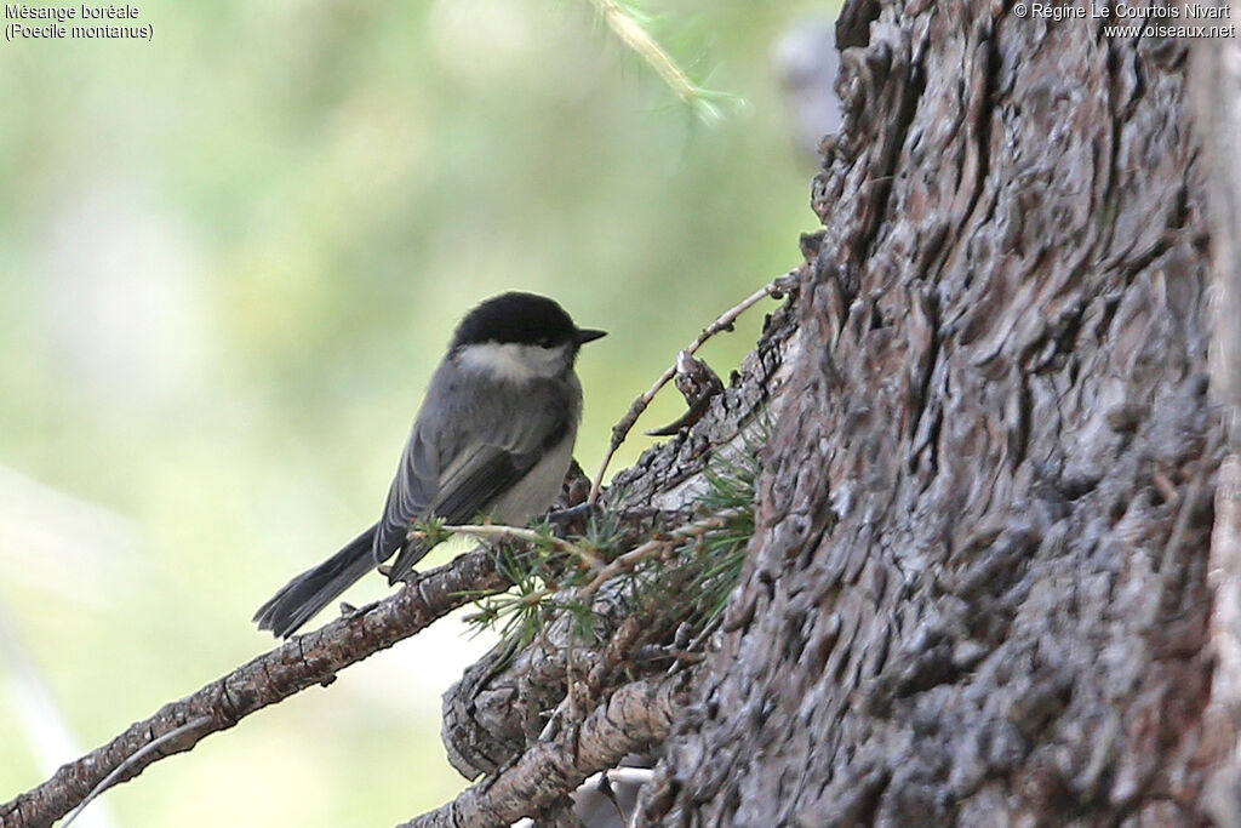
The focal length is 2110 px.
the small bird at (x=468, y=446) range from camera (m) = 0.559
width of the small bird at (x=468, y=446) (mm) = 42
